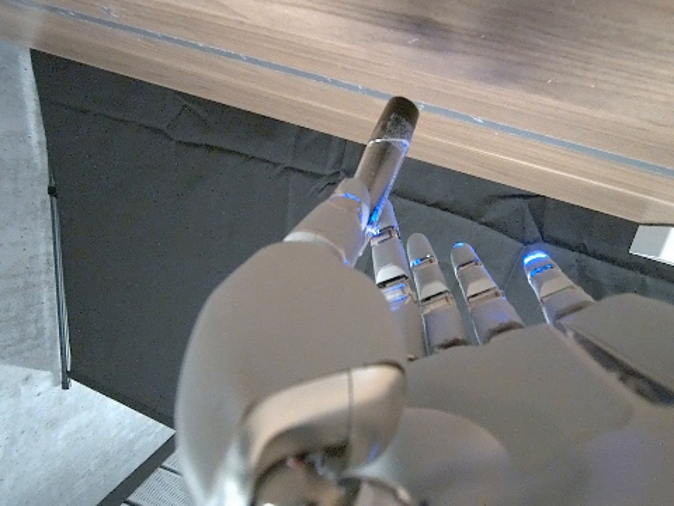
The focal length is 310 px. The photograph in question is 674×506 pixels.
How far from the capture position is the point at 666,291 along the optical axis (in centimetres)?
52.9

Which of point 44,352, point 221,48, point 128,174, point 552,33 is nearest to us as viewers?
point 552,33

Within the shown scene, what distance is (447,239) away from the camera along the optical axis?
0.62 metres

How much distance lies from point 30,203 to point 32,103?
22.1cm

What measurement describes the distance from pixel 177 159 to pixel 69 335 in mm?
669

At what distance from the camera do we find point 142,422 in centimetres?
147.6

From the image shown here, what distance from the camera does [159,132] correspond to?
2.461 feet

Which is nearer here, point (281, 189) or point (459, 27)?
point (459, 27)

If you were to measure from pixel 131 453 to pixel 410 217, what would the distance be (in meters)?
1.62

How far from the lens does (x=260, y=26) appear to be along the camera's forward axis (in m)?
0.24

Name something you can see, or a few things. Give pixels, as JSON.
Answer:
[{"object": "lipstick", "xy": [386, 148]}]

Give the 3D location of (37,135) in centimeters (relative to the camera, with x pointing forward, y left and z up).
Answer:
(85.4, 72.0, 25.9)

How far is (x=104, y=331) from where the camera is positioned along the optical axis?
96.9 centimetres

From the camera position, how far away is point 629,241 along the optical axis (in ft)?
1.73

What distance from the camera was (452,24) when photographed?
0.16m

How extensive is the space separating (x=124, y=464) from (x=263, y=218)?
4.555ft

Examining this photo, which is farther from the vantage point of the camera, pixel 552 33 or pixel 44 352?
pixel 44 352

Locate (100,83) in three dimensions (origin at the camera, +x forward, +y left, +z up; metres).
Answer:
(0.764, 0.514, 0.340)
